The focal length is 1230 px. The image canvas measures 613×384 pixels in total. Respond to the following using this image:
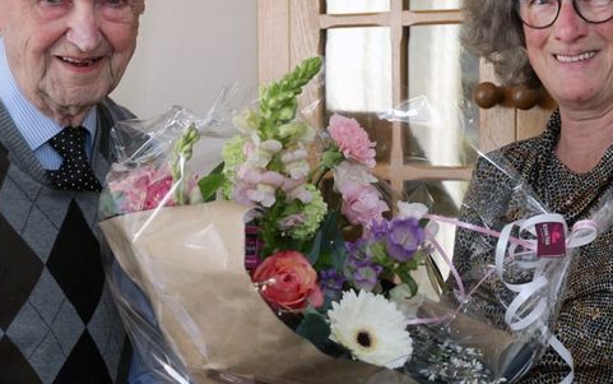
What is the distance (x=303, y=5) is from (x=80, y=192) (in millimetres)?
1201

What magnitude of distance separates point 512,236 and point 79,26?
0.62 m

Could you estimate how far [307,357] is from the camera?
1.37 metres

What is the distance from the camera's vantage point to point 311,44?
2.76 metres

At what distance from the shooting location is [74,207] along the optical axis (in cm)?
167

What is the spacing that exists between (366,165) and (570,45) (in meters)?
0.49

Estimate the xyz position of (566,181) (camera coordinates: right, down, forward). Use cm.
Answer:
(38, -1, 181)

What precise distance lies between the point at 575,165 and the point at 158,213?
726 millimetres

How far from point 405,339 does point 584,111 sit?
0.62 metres

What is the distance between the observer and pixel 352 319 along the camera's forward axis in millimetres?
1336

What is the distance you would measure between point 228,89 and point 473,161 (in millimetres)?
1057

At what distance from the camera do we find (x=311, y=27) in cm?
276

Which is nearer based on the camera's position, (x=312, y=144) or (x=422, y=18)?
(x=312, y=144)

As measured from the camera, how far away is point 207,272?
52.4 inches

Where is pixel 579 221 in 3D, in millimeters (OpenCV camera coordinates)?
(356, 38, 1610)

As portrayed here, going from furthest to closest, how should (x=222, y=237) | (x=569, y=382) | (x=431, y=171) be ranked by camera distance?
(x=431, y=171)
(x=569, y=382)
(x=222, y=237)

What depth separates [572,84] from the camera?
178 centimetres

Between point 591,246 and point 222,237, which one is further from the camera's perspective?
point 591,246

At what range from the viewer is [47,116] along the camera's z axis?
1677 millimetres

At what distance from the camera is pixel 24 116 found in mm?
1665

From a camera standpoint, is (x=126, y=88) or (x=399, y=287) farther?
(x=126, y=88)

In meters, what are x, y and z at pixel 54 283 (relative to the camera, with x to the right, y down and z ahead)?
(-0.33, 0.12, 1.63)

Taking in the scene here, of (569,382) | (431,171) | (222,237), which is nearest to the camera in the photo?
(222,237)
